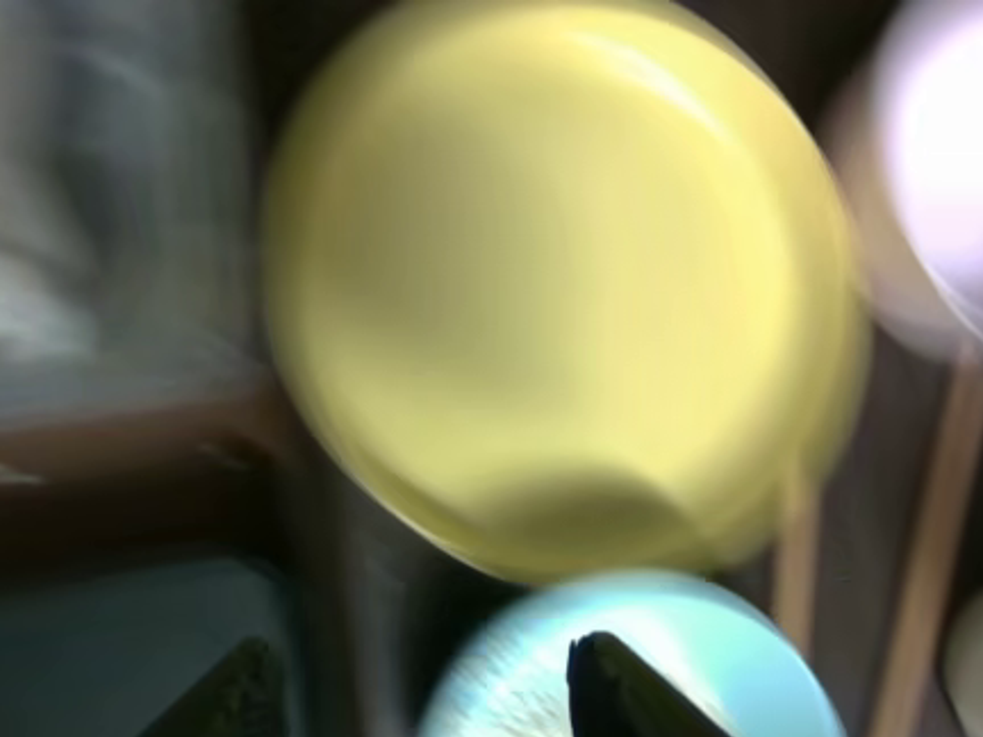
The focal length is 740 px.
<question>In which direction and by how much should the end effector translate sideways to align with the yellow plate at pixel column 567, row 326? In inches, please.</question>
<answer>Right by 1.9 in.</answer>
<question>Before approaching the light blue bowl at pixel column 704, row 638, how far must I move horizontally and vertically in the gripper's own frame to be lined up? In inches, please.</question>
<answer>Right by 3.3 in / down by 3.2 in.</answer>
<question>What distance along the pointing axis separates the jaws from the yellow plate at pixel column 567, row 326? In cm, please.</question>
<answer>15.9 cm.</answer>
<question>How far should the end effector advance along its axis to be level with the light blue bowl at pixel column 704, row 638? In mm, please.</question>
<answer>94 mm.</answer>
